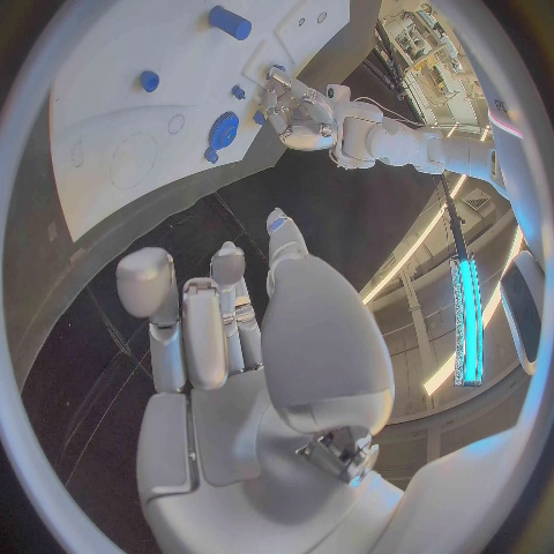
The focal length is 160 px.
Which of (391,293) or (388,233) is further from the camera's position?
(391,293)

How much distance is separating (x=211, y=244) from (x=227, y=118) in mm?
626

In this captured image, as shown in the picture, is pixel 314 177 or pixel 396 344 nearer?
pixel 314 177

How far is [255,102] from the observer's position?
0.721ft

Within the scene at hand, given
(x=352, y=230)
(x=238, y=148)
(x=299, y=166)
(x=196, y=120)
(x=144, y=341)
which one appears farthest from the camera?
(x=352, y=230)

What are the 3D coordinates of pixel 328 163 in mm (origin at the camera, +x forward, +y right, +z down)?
(751, 315, -509)

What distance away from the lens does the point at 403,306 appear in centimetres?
207.1

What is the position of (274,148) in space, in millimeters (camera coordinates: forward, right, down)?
(515, 8, -391)

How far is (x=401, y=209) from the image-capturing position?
2.941 ft

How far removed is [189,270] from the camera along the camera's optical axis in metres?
0.679

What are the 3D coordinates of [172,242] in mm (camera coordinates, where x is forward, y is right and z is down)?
(618, -453, -124)

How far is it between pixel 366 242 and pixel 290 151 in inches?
28.42

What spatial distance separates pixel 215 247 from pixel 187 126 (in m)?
0.650

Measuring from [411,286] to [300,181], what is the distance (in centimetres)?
232.5

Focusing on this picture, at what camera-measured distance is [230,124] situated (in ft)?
0.658

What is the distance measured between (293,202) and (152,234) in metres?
0.725

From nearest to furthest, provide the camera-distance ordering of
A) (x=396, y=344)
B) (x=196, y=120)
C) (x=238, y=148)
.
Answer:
(x=196, y=120) → (x=238, y=148) → (x=396, y=344)

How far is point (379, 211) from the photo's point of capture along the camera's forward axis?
2.942ft

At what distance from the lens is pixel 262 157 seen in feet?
1.635

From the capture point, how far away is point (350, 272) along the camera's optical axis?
107.9 cm

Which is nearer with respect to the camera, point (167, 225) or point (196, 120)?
point (196, 120)

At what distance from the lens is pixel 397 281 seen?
83.37 inches

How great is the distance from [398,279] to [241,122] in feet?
9.450
